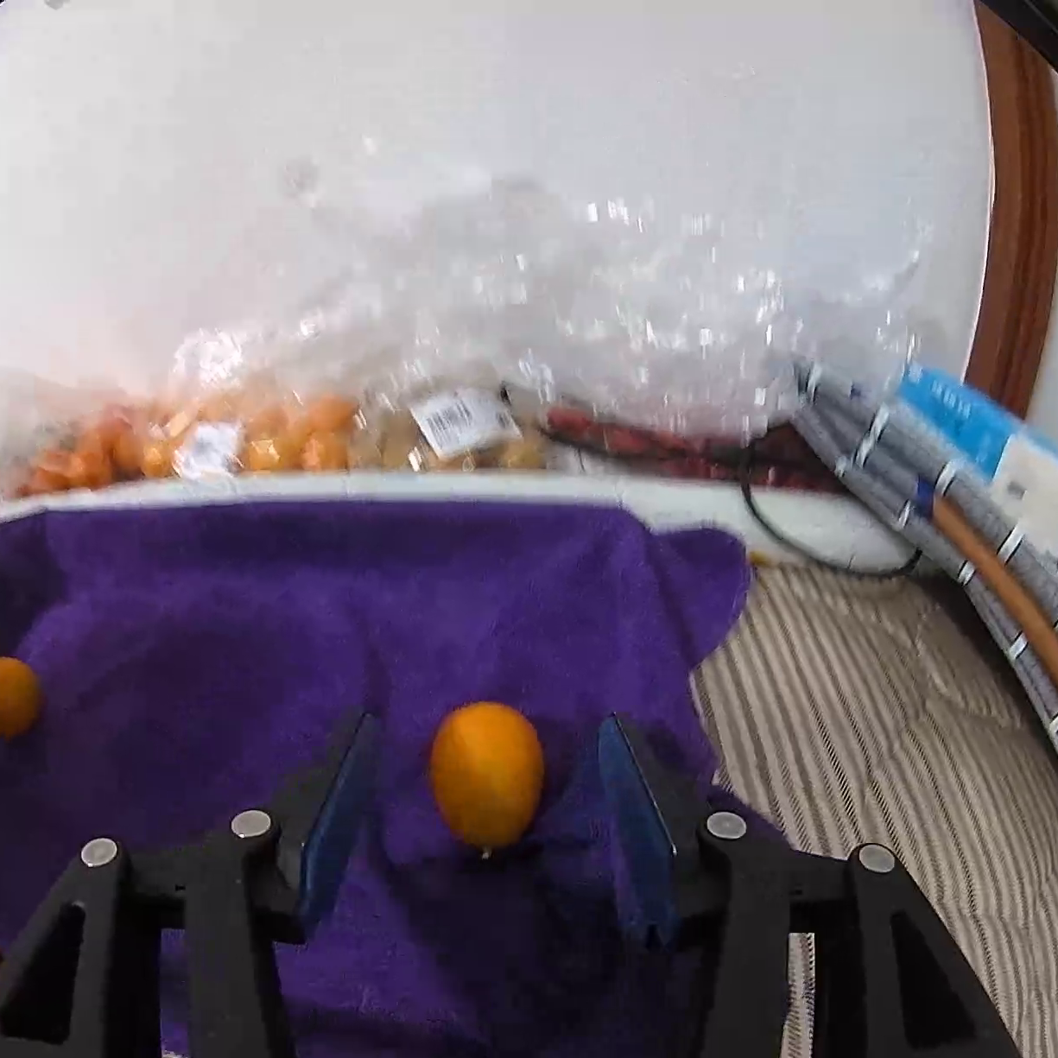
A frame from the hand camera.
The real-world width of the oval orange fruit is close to 3.2 cm.
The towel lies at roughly 21.3 cm from the camera.
